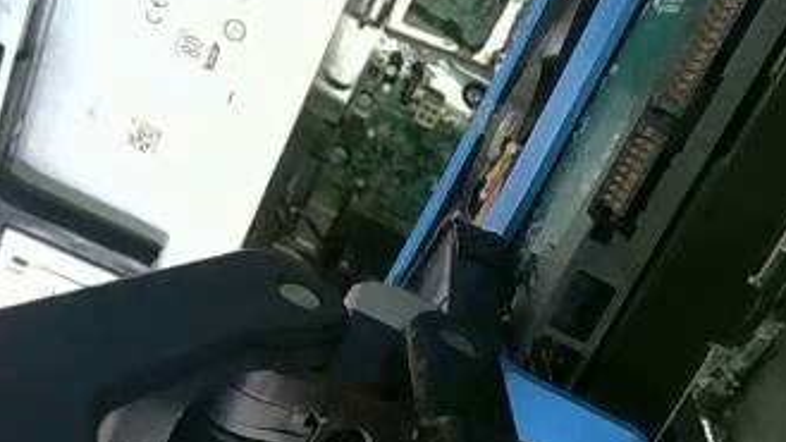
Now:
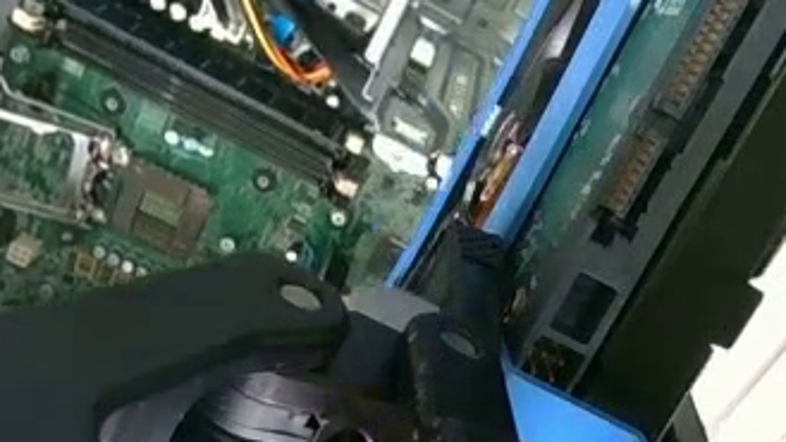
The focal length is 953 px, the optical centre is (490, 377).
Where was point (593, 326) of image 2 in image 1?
moved
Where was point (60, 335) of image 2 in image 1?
on the gripper
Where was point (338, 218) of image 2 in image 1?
hidden
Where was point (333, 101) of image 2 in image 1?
out of view
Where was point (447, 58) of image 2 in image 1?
out of view
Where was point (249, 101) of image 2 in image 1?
out of view
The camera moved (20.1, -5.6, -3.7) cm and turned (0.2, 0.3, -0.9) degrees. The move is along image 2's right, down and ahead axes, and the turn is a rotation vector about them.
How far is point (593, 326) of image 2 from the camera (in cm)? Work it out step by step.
Match in image 1: it moved, so can't triangulate
Depth ≈ 12.7 cm
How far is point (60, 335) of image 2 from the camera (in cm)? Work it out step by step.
Match in image 1: it moves with the camera, so can't triangulate
Depth ≈ 8.7 cm
